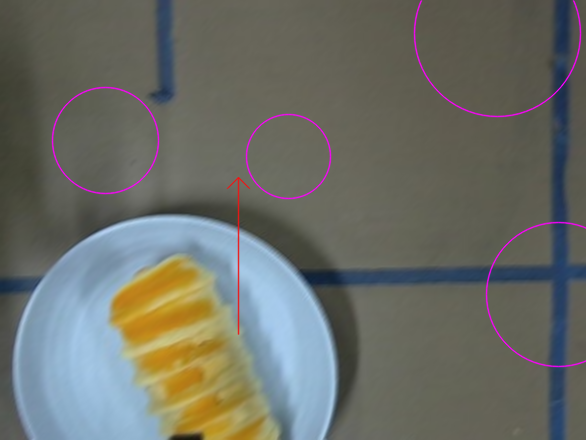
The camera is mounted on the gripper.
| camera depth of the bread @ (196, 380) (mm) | 387 |
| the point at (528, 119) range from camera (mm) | 390 |
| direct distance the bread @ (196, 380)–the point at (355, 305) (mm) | 107 |
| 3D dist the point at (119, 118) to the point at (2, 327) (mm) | 160 |
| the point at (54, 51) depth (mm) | 423 |
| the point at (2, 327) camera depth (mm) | 449 |
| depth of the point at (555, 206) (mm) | 393 |
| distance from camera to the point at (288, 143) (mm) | 410 |
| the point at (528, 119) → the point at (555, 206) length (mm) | 57 |
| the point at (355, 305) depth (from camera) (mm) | 417 |
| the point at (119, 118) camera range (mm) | 422 |
